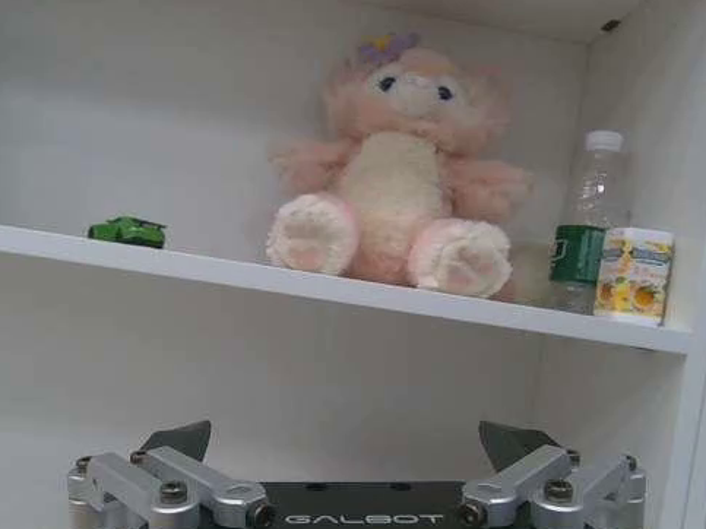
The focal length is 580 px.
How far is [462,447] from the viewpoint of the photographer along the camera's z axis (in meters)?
0.677

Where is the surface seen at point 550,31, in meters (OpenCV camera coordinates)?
(0.223, -0.265, 0.686)

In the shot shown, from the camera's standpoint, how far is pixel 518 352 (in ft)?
2.262

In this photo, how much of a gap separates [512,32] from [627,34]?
124 mm

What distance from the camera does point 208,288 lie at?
645mm

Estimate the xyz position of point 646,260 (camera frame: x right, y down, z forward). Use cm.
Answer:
(24.1, -0.2, 48.9)

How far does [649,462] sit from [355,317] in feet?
1.055

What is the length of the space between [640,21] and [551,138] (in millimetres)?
143

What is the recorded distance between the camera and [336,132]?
604 millimetres

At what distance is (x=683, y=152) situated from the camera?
50.9cm

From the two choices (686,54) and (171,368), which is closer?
(686,54)

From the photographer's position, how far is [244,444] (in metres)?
0.643

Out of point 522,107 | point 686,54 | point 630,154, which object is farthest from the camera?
point 522,107

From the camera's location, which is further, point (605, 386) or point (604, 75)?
point (604, 75)

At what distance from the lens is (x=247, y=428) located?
644 millimetres

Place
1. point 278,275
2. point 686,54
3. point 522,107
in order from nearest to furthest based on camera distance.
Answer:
point 278,275
point 686,54
point 522,107

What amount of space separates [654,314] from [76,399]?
0.585 meters

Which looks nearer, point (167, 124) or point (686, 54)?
point (686, 54)

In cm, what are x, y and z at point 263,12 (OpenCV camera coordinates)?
(-10.1, -28.3, 65.9)

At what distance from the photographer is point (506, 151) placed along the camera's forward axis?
2.273 feet

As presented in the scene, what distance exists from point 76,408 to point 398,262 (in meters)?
0.399

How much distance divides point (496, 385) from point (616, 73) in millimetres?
365

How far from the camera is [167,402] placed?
0.633 m
